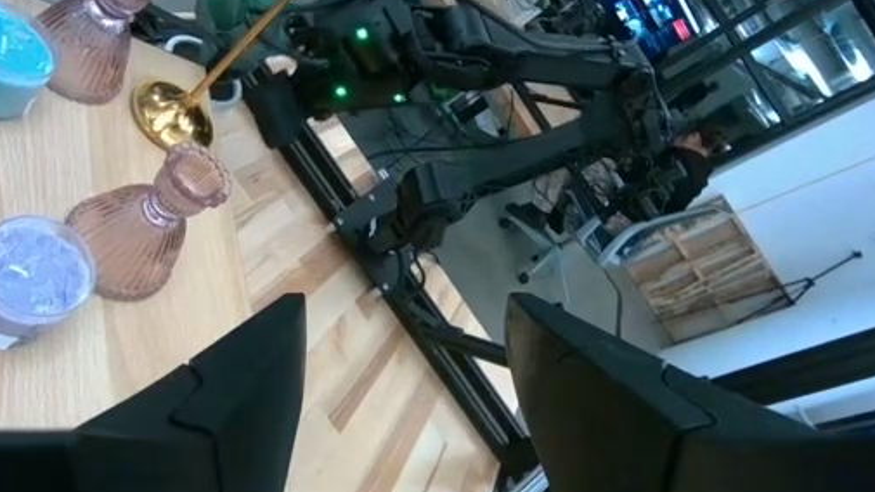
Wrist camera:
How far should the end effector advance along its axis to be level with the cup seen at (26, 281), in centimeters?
Estimated 13.6 centimeters.
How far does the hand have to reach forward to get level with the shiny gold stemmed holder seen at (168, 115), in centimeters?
About 33.5 centimeters along the axis.
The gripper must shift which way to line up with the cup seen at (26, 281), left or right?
It's left for the cup seen at (26, 281).
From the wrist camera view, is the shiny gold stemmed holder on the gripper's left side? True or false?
true
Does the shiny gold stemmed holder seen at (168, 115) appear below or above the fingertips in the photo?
The shiny gold stemmed holder seen at (168, 115) appears above the fingertips in the photo.
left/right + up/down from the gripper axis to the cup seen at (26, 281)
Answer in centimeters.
Shift 16.3 centimeters left and 5.6 centimeters down.
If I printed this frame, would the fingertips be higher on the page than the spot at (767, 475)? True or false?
True.
